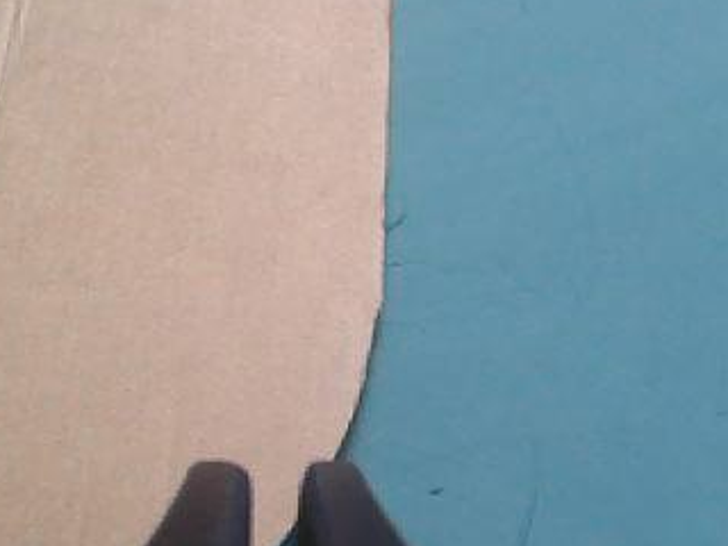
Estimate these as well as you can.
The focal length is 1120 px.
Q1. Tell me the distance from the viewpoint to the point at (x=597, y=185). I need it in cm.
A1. 26.4 centimeters

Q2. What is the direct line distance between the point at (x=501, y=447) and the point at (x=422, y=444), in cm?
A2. 1.6 centimeters

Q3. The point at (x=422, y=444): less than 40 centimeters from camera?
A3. yes

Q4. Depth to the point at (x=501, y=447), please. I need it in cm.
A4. 23.8 centimeters

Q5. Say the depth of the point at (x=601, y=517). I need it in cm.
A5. 23.3 centimeters

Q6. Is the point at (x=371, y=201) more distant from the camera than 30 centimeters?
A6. no

